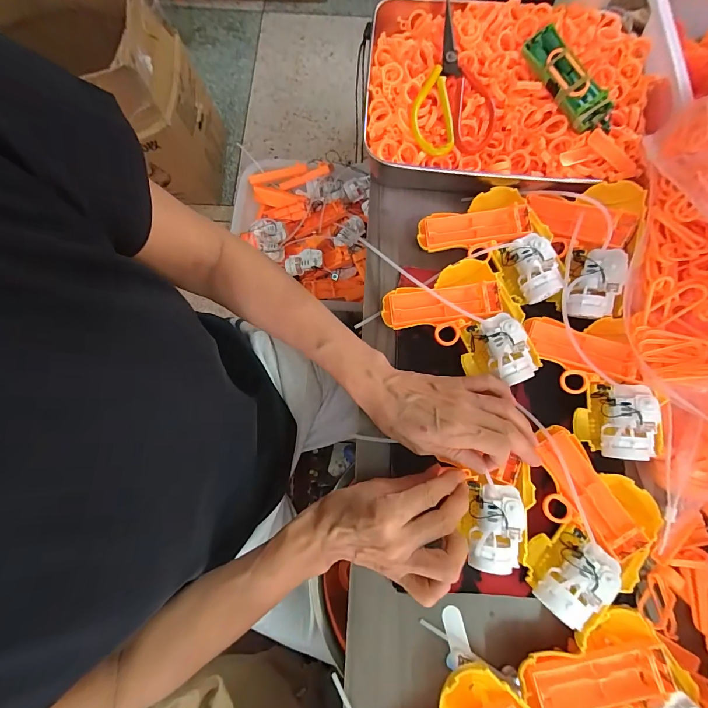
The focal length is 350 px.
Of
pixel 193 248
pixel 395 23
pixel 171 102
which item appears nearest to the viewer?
pixel 193 248

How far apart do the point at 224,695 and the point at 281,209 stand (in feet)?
2.446

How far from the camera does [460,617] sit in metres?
0.315

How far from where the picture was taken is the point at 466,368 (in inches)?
13.93

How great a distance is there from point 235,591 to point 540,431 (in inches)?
12.24

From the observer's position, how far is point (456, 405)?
29.2cm

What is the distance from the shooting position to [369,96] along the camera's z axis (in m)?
0.385

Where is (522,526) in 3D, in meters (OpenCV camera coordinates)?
(0.146, 0.149, 0.299)

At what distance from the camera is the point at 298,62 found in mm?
1312

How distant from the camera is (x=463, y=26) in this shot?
38.2cm

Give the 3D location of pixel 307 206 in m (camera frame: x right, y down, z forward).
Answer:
(-0.087, -0.276, 0.647)

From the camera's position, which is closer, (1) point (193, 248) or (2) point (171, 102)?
(1) point (193, 248)

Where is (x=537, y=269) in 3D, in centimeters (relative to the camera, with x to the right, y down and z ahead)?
(18.7, -8.6, 35.2)

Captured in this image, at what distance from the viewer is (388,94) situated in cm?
37.8

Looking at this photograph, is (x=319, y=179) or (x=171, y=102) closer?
(x=319, y=179)

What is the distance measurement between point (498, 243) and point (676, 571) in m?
0.354

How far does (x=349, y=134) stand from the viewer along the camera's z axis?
1248 millimetres

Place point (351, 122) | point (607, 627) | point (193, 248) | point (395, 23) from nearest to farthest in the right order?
1. point (193, 248)
2. point (607, 627)
3. point (395, 23)
4. point (351, 122)

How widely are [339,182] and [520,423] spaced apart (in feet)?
1.796

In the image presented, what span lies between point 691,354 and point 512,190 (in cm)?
23.4

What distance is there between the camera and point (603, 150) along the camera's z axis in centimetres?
35.7

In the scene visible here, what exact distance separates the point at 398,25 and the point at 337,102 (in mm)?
964
